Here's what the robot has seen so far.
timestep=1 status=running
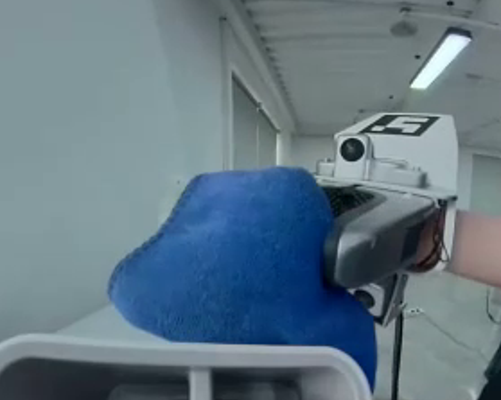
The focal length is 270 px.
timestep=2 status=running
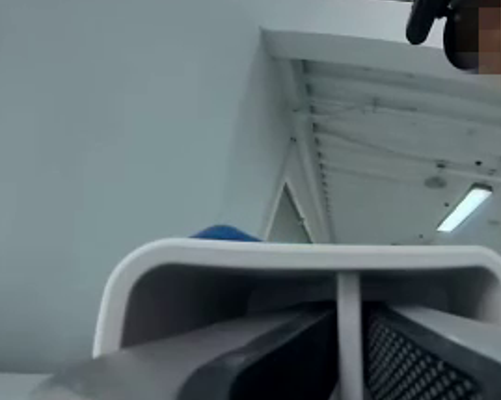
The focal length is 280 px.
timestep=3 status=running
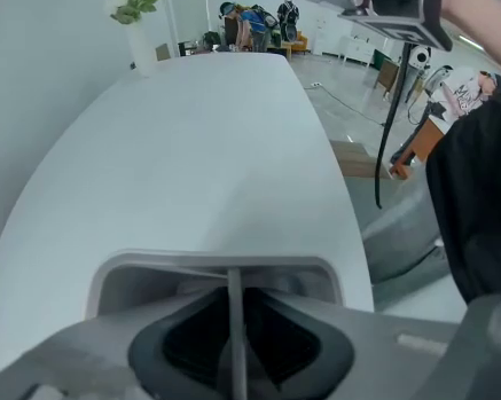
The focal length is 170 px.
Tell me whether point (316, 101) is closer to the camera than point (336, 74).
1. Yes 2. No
1.
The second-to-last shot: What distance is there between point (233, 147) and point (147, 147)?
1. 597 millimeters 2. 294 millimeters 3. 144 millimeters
1.
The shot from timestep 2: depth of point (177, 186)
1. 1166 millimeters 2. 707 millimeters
1.
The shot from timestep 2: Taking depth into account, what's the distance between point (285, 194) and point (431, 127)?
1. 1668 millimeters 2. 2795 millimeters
1.
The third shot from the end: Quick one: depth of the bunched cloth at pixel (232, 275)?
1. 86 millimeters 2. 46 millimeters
1.
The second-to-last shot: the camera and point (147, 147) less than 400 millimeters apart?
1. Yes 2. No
2.
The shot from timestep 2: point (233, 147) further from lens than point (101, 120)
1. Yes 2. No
1.
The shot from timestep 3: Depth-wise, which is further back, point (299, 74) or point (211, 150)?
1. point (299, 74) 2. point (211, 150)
1.
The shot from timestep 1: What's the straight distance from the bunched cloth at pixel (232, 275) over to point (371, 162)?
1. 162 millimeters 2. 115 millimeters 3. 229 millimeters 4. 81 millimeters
1.
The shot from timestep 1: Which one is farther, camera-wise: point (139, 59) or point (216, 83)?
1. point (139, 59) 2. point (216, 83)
2.
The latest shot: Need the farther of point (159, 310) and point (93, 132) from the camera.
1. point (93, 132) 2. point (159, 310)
1.
